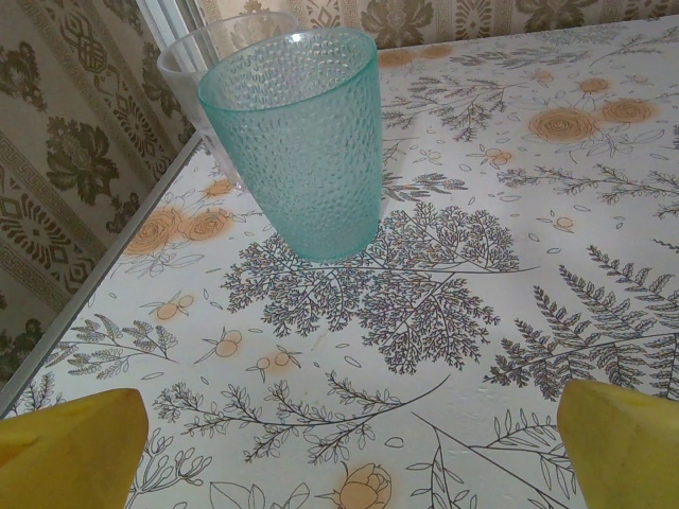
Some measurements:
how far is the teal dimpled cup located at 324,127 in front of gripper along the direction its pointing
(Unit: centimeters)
9.2
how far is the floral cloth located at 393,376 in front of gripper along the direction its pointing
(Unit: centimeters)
6.5
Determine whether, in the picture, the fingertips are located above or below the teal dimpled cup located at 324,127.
below
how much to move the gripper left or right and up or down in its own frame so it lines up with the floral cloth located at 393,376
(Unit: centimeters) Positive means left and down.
-1.9, 5.1
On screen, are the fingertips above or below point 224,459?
above
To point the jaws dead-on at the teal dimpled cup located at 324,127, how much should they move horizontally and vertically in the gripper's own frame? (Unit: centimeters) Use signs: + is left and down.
0.9, -4.7
